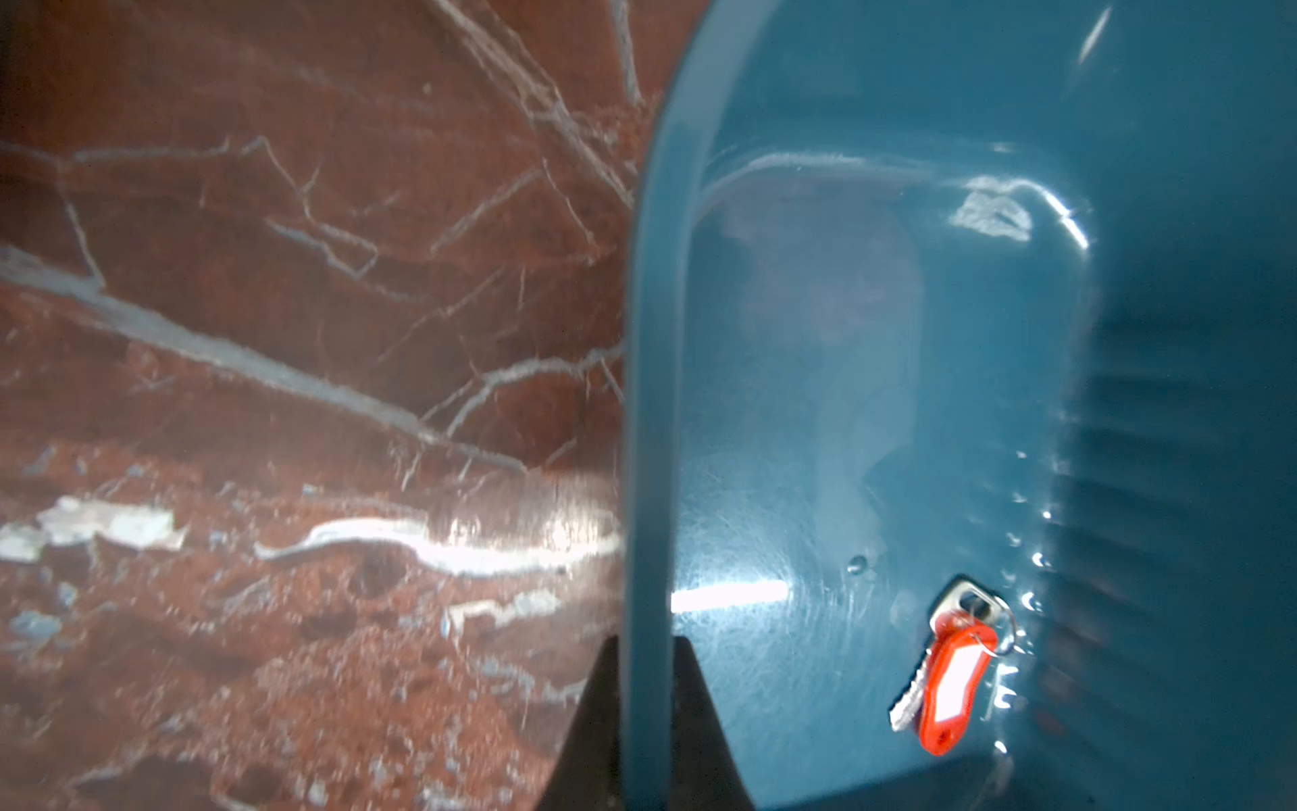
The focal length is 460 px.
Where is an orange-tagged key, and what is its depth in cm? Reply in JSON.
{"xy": [966, 643], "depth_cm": 15.6}
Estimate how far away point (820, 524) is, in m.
0.140
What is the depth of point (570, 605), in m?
0.145
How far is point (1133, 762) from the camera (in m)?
0.132
